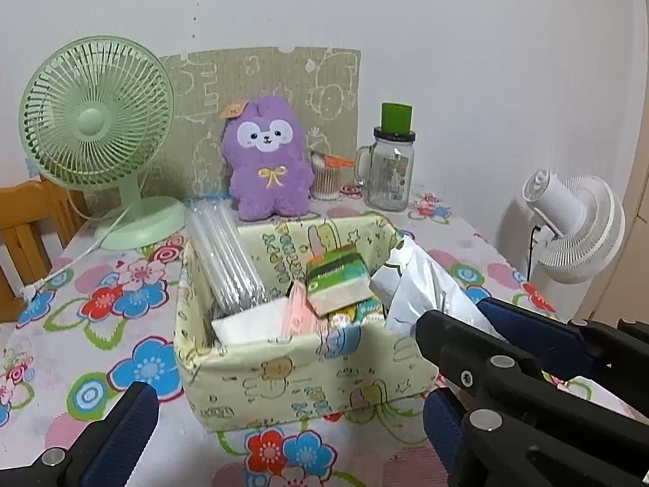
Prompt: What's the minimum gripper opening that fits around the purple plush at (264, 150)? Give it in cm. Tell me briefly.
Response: roughly 12.3cm

